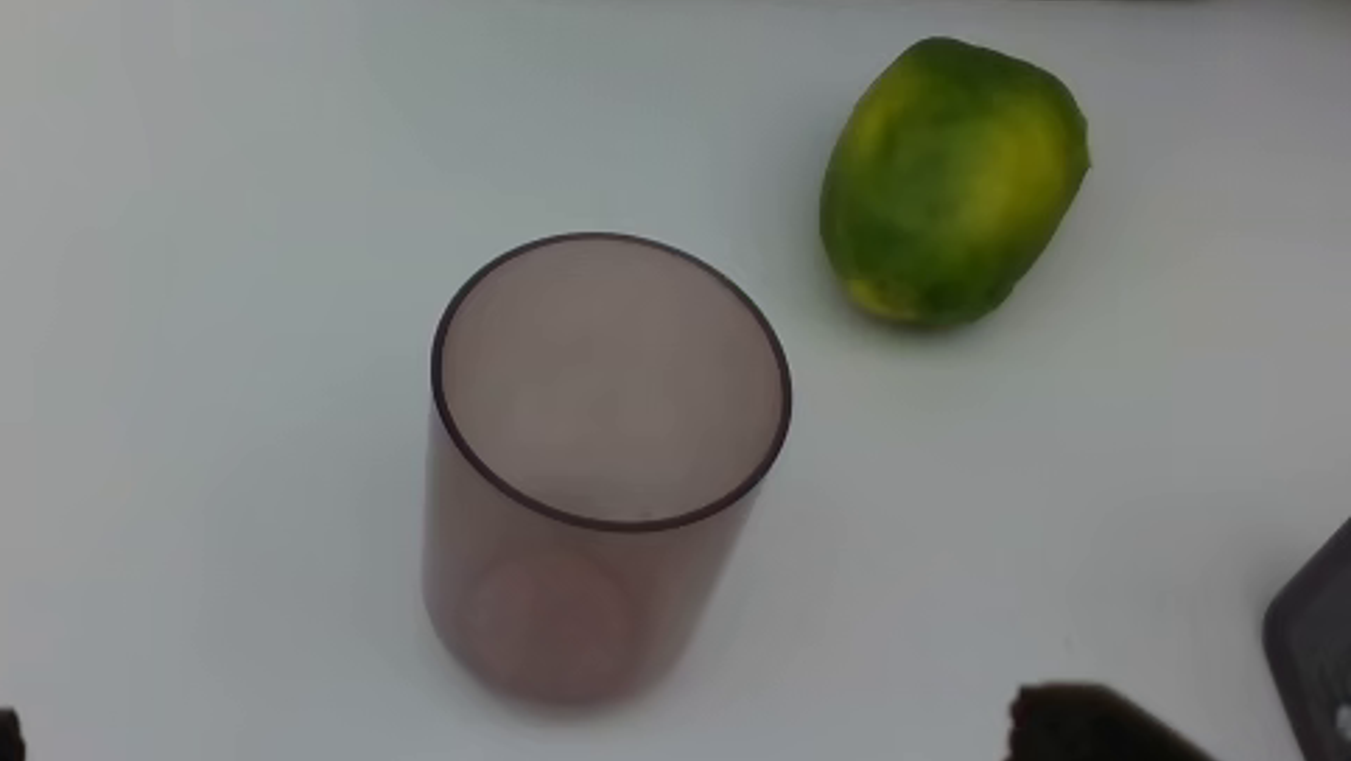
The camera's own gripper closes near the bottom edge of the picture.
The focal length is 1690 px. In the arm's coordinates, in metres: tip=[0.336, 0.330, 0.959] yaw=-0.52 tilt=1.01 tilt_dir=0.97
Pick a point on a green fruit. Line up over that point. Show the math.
Green fruit: pixel (963, 155)
Spot straight below the gripper: below the picture
Offset right in the picture: about 0.145 m
Offset up in the picture: about 0.233 m
Picture right, in the arm's axes = (cos(yaw), sin(yaw)) = (cos(-0.52), sin(-0.52)) = (0.868, -0.497)
Picture up, in the arm's axes = (-sin(yaw), cos(yaw)) = (0.497, 0.868)
Move = offset right * picture right + offset up * picture up = 0.145 * (0.868, -0.497) + 0.233 * (0.497, 0.868) = (0.242, 0.130) m
Goal = tip + move = (0.336, 0.330) + (0.242, 0.130) = (0.578, 0.460) m
Length of the move = sqrt(0.242^2 + 0.130^2) = 0.275 m
Lined up before moving (within 0.02 m)? 0.275 >= 0.02, so no
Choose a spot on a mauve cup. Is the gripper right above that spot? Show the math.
Mauve cup: pixel (608, 379)
Spot straight below the gripper: below the picture
Offset right in the picture: about 0.049 m
Offset up in the picture: about 0.155 m
Picture right, in the arm's axes = (cos(yaw), sin(yaw)) = (cos(-0.52), sin(-0.52)) = (0.868, -0.497)
Picture up, in the arm's axes = (-sin(yaw), cos(yaw)) = (0.497, 0.868)
Move = offset right * picture right + offset up * picture up = 0.049 * (0.868, -0.497) + 0.155 * (0.497, 0.868) = (0.120, 0.110) m
Goal = tip + move = (0.336, 0.330) + (0.120, 0.110) = (0.456, 0.440) m
Length of the move = sqrt(0.120^2 + 0.110^2) = 0.163 m
Lined up (within 0.02 m)? 0.163 >= 0.02, so no
